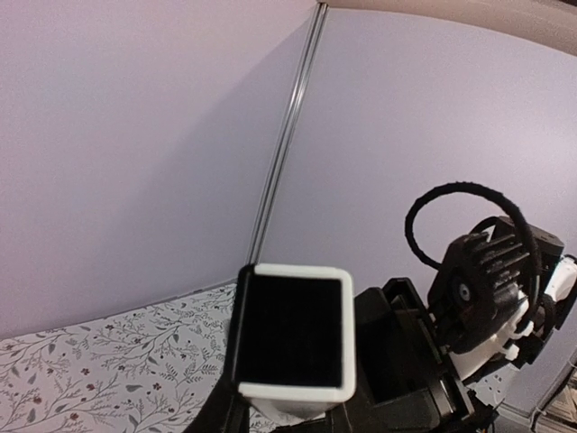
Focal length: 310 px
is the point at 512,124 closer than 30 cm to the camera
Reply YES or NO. NO
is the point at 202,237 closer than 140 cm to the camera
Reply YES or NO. YES
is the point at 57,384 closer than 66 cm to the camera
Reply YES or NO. YES
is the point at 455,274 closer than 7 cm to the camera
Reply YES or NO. NO
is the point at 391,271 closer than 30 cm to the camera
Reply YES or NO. NO
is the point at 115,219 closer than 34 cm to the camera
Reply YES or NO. NO
